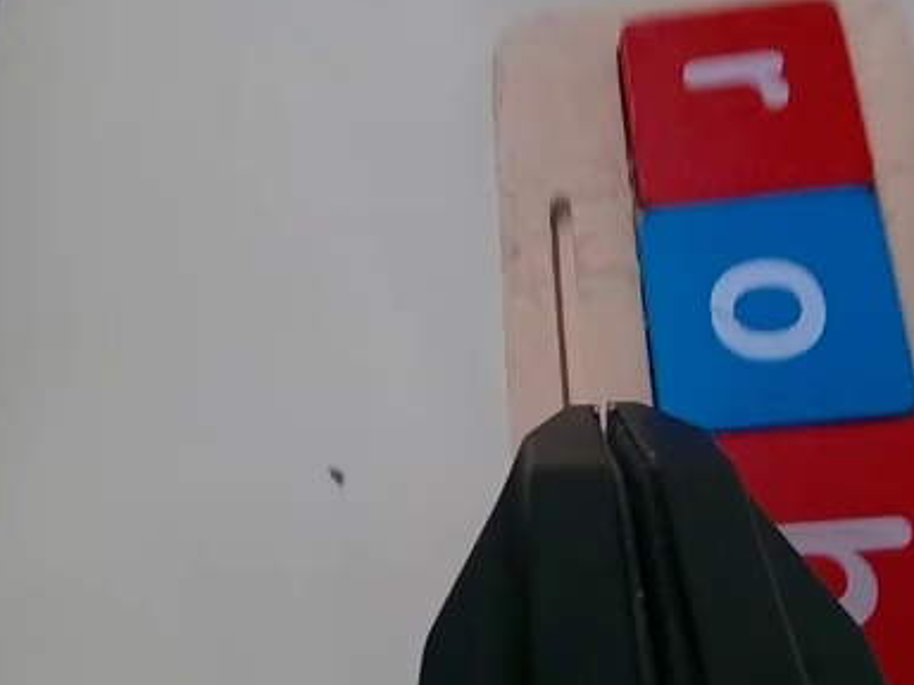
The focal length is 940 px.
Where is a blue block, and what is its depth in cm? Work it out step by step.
Pixel: (777, 327)
Endpoints: (647, 324), (898, 299)
Apparent size = √((898 - 647)² + (324 - 299)²) = 252 px
Physical size ≈ 3.0 cm
Depth = focal length × physical size / apparent size = 940 × 3.0 / 252 = 11.2 cm
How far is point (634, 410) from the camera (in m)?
0.095
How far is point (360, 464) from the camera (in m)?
0.124
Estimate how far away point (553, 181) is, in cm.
12.8
